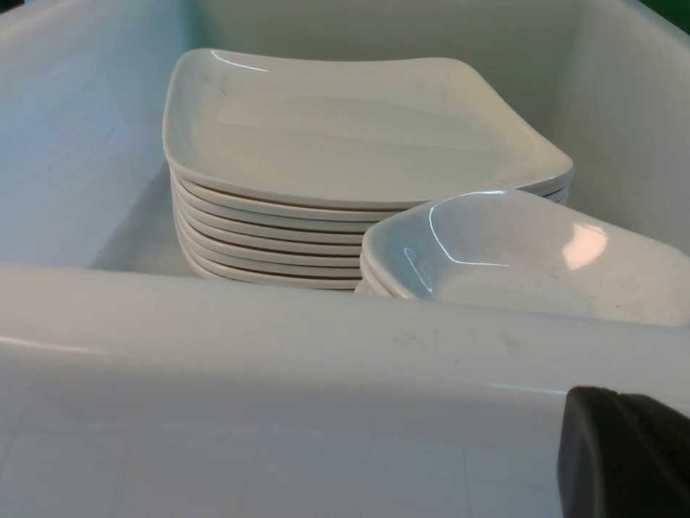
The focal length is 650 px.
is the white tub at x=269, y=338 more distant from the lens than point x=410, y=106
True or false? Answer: false
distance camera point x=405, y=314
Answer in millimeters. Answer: 138 millimeters
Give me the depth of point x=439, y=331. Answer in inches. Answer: 5.3 inches
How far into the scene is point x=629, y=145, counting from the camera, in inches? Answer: 16.5 inches
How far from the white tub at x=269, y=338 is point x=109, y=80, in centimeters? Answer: 33.1 centimeters
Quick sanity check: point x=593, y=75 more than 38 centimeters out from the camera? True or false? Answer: true
